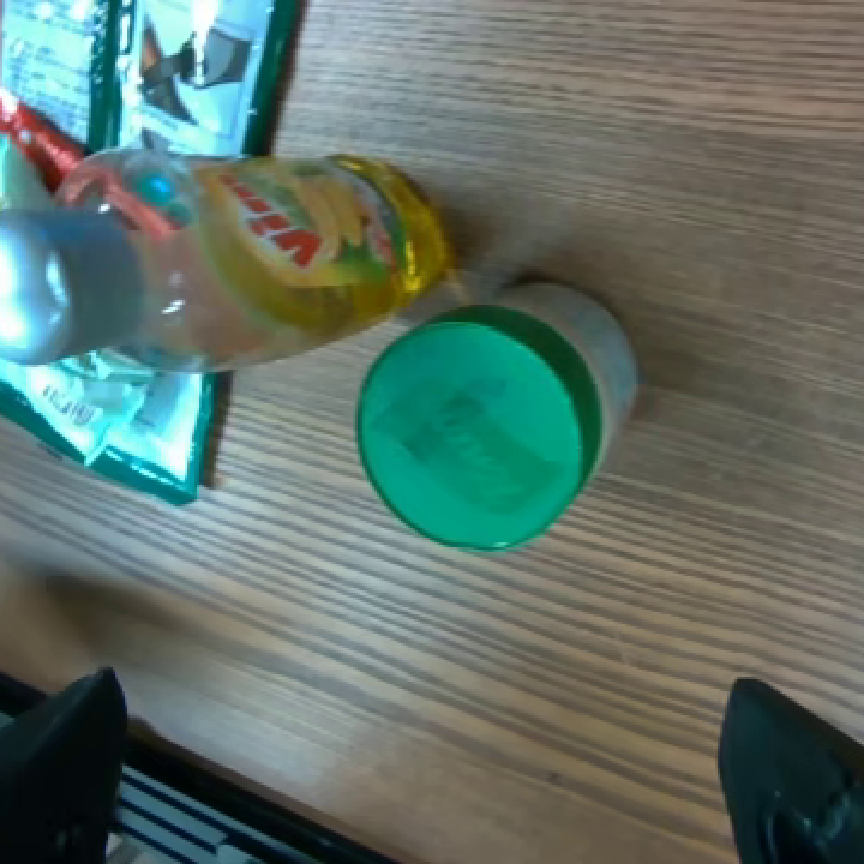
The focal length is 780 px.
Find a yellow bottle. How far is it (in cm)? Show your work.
Location: (207, 265)
Endpoints: (199, 368), (204, 162)
Size in the image = sqrt((204 - 199)^2 + (368 - 162)^2) = 206 px
Physical size ≈ 5.2 cm
Distance = focal length * physical size / size in the image = 780 * 5.2 / 206 = 19.7 cm
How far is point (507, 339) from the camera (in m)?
0.193
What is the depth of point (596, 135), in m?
0.251
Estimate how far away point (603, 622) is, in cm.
30.1
